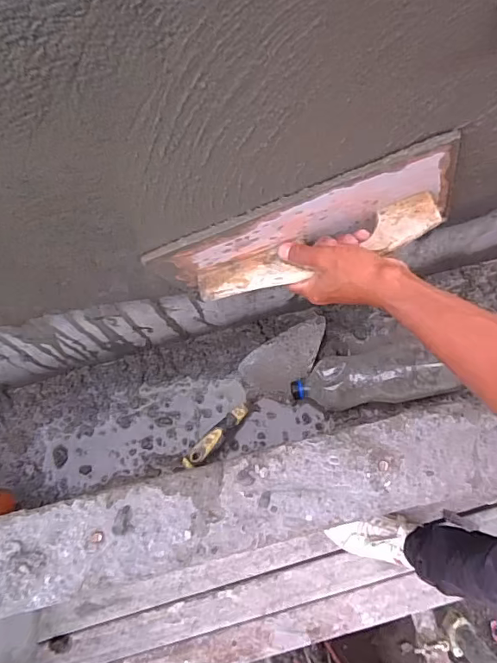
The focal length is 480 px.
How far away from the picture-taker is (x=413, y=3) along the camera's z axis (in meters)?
0.30

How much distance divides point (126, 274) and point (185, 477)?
0.23m

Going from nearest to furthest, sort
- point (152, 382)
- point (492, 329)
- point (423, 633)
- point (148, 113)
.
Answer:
point (148, 113)
point (492, 329)
point (152, 382)
point (423, 633)

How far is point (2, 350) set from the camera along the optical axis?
674 mm

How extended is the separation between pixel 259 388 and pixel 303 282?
1.052 ft

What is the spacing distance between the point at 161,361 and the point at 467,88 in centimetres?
59.3

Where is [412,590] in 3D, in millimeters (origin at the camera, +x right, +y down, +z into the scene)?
(361, 570, 1063)

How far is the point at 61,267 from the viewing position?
501 mm

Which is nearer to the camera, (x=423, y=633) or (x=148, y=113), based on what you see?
(x=148, y=113)

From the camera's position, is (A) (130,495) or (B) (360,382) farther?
(B) (360,382)

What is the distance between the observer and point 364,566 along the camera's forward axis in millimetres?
1094

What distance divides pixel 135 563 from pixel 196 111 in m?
0.41

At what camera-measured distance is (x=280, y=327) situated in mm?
826

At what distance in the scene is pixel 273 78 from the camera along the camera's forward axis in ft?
1.08

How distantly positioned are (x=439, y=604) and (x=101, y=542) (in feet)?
2.96

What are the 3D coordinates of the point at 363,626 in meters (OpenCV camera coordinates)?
(0.252, 0.644, 1.056)

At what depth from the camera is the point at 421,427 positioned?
0.49 meters

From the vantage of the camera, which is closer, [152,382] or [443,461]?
[443,461]

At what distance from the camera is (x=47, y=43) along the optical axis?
10.72 inches

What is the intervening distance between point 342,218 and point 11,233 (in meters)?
0.33

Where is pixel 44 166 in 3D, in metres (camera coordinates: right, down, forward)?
(-0.152, -0.123, 0.361)

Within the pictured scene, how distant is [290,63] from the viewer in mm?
322

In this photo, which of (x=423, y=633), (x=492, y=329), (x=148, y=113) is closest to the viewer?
(x=148, y=113)
